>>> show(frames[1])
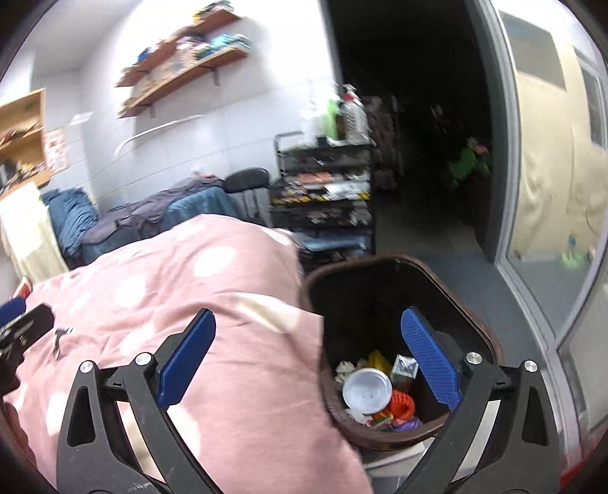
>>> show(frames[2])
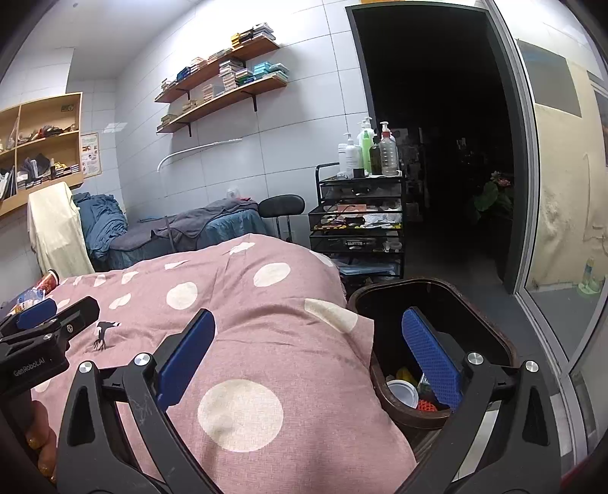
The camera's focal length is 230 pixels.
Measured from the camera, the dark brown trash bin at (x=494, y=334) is 24cm away.
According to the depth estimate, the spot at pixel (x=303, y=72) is 116cm from the camera.
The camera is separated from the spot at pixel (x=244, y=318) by 29cm.
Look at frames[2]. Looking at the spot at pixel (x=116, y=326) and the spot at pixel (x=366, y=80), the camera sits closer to the spot at pixel (x=116, y=326).
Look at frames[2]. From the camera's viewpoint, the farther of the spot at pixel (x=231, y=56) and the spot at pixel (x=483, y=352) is the spot at pixel (x=231, y=56).
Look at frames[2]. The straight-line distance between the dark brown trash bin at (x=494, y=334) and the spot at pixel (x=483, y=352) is 4cm.
